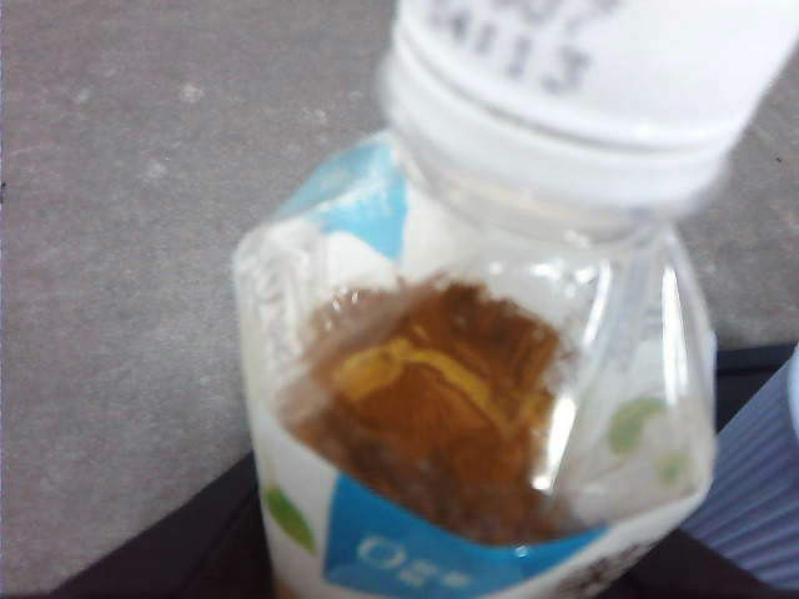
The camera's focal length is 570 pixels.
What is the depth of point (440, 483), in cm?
15.3
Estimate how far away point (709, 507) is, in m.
0.172
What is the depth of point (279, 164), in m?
0.333
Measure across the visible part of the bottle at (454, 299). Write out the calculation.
Real span ≈ 24.1 cm
Edges: (237, 299), (702, 299)
Apparent span = 702 − 237 = 465 px
